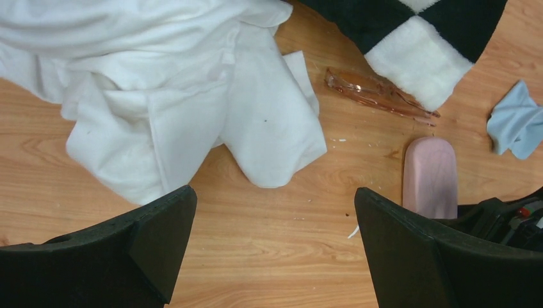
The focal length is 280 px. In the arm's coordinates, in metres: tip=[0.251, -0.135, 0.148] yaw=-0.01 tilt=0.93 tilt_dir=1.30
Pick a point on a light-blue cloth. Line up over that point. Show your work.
Light-blue cloth: pixel (515, 122)
Going straight down, the gripper lands at: (231, 175)
Gap right in the picture ~ 0.398 m
Gap up in the picture ~ 0.077 m
Picture right, in the arm's axes = (cos(yaw), sin(yaw)) = (cos(-0.01), sin(-0.01)) = (1.000, -0.010)
Picture up, in the arm's axes = (-sin(yaw), cos(yaw)) = (0.010, 1.000)
Move = gap right * picture right + gap up * picture up = 0.398 * (1.000, -0.010) + 0.077 * (0.010, 1.000) = (0.399, 0.073) m
Goal = tip + move = (0.251, -0.135) + (0.399, 0.073) = (0.650, -0.062) m
Distance to move = sqrt(0.399**2 + 0.073**2) = 0.406 m
Lined up before moving (within 0.02 m)? 0.406 >= 0.02, so no
